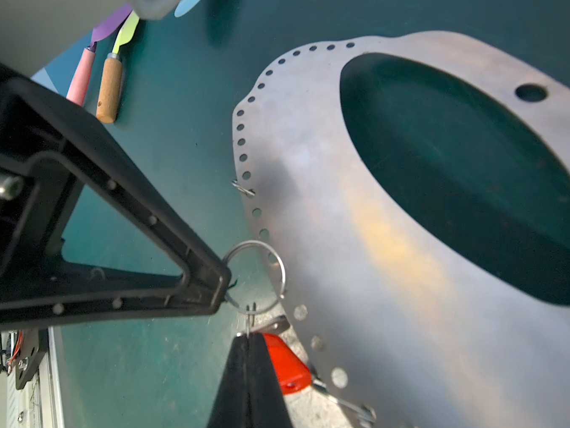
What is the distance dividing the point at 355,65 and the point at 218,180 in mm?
111

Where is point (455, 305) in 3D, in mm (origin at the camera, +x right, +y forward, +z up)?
(55, 106, -27)

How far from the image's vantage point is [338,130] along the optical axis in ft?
0.461

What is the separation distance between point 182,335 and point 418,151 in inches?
6.85

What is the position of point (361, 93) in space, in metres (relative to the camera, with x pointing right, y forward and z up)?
(0.039, 0.150, 0.060)

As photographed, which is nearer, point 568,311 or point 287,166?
point 568,311

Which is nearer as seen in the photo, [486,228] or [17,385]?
[486,228]

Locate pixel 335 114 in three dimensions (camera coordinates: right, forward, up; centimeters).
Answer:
(2.4, 14.4, 4.7)

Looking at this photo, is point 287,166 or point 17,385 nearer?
point 287,166

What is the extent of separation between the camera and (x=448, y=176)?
0.125 m

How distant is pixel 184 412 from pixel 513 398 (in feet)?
0.537

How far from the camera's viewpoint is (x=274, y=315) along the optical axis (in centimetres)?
15.6

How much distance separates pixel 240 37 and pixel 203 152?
93mm

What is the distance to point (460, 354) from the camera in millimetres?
102

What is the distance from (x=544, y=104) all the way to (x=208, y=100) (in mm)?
200

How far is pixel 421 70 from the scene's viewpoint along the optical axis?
0.137 metres

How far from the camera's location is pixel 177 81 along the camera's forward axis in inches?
10.29

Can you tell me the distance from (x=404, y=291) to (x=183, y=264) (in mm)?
79

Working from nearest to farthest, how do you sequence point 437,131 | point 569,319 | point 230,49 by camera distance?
point 569,319
point 437,131
point 230,49

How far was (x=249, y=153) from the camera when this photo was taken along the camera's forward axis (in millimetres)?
159

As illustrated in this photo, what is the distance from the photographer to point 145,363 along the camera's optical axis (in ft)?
0.685

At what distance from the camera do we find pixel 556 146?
109mm

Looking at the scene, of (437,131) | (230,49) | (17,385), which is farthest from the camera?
(17,385)
